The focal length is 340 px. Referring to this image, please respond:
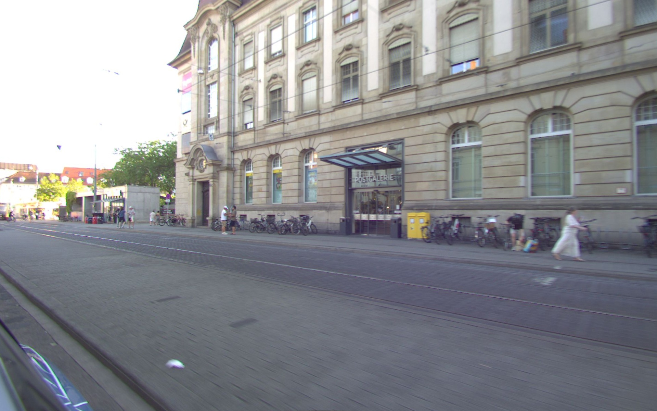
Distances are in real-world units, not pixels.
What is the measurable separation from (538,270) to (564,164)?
26.4 ft

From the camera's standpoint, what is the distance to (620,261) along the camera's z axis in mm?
9722

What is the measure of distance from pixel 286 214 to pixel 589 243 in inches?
653

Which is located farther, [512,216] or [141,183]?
[141,183]

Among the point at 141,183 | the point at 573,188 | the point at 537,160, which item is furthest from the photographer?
the point at 141,183

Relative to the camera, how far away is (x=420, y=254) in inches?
422

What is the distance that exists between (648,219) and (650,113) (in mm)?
3774

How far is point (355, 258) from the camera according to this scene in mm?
10721

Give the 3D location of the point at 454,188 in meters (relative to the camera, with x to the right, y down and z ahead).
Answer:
(6.47, -0.78, 16.87)

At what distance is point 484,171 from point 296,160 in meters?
12.2

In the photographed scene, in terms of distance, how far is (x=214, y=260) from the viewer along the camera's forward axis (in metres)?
10.3

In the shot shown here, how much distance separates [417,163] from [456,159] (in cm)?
187

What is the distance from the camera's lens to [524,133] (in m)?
14.2

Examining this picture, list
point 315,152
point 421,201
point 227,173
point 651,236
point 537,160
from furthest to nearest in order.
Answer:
point 227,173
point 315,152
point 421,201
point 537,160
point 651,236

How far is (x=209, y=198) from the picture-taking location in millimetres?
30176

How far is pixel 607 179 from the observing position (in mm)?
12468

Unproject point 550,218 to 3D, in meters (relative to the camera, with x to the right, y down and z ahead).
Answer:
(9.08, 0.55, 13.62)

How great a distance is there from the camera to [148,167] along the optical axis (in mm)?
48888

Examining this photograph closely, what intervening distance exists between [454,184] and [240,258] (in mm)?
11228

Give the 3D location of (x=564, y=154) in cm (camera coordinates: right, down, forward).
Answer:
(990, -199, 1400)

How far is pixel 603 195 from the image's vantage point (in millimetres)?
12531

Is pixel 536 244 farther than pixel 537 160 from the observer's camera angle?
No
